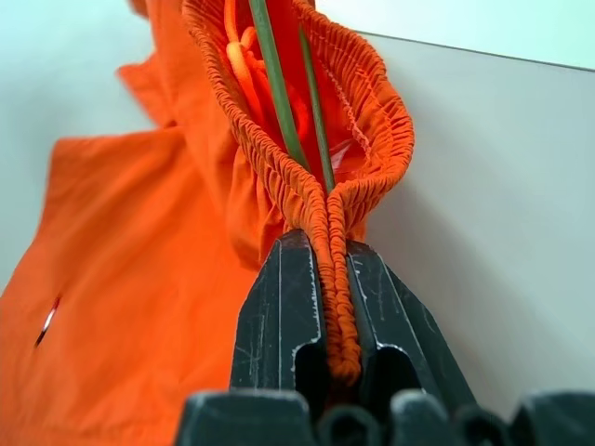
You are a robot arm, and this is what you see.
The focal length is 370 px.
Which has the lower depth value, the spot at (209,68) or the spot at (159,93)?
spot at (209,68)
